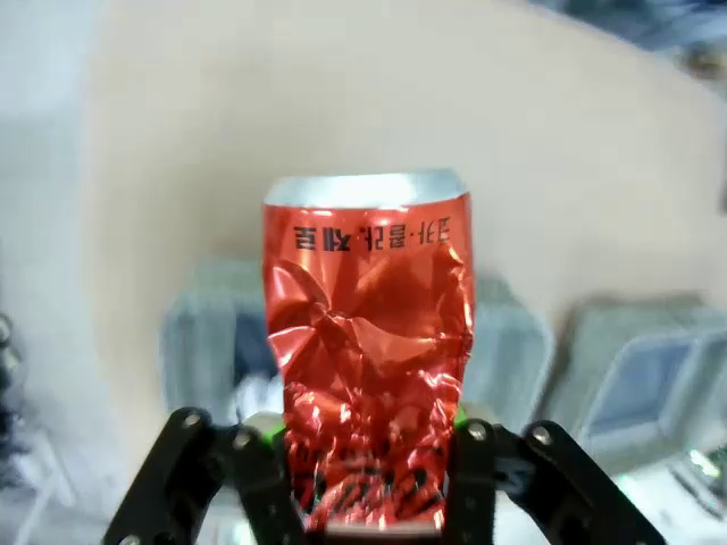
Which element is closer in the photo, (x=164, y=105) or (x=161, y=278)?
(x=164, y=105)

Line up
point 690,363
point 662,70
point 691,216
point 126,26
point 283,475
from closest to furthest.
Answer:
point 283,475
point 126,26
point 662,70
point 691,216
point 690,363

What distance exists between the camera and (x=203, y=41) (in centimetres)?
26.1

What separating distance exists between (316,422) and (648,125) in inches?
16.30

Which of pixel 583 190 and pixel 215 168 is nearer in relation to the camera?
pixel 215 168

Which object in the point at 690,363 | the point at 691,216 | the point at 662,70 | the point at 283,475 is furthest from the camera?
the point at 690,363

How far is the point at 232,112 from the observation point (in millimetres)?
283

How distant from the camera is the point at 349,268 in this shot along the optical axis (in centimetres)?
9.2

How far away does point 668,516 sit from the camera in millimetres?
604

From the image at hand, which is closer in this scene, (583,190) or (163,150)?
(163,150)

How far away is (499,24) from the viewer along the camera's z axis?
28.0 centimetres

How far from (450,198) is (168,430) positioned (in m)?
0.10

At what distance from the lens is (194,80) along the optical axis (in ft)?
0.89

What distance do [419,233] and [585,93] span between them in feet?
1.05

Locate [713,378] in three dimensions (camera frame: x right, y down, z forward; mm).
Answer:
(476, 137, 410)

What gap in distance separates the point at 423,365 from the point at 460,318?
0.01m

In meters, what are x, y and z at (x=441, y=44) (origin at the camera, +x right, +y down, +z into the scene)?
(0.058, -0.183, 0.283)

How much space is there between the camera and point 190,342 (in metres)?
0.31

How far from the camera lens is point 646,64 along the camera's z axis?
30.1cm

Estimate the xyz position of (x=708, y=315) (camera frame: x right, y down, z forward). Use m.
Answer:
(0.418, 0.044, 0.382)

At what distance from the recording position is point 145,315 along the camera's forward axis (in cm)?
32.7

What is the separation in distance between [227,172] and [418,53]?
0.17 m

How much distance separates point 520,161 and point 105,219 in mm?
354
